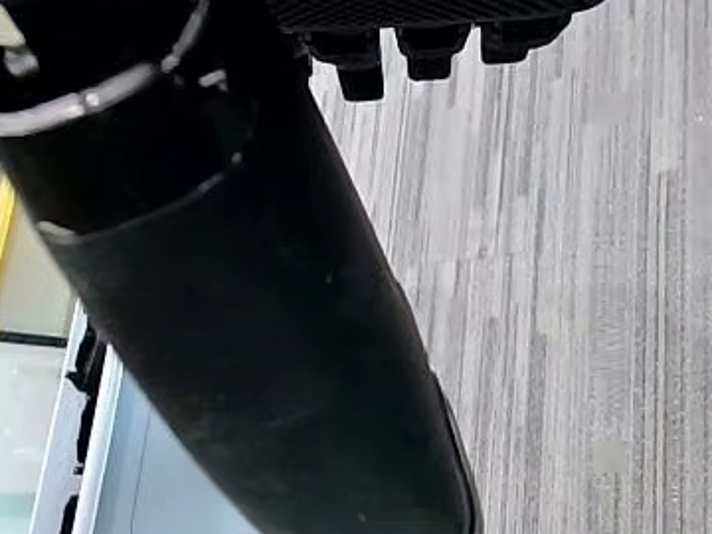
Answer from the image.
**Question:** Need the closer of point (438, 177) and point (351, 533) to the camera.
**Answer:** point (351, 533)

**Question:** Is point (445, 511) out past 0.05 m from the camera?
**Answer:** yes

**Question:** From the viewpoint of this shot, is point (325, 364) under 0.028 m away?
**Answer:** no

**Question:** What distance separates point (366, 313) from the camera?
**Answer:** 0.071 m

**Question:** What is the true 3D distance from point (584, 477) to point (351, 533)?
**Answer:** 0.733 m

